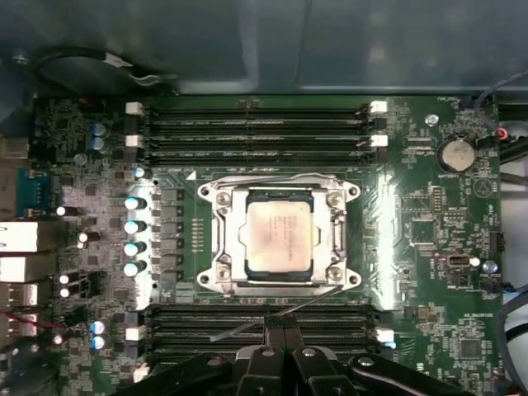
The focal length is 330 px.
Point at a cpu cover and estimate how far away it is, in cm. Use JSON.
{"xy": [233, 216], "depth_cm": 20.3}
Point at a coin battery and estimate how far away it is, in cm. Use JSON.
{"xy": [455, 152], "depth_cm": 20.4}
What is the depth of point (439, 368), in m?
0.20
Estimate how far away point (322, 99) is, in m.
0.21
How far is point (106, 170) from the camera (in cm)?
21.1
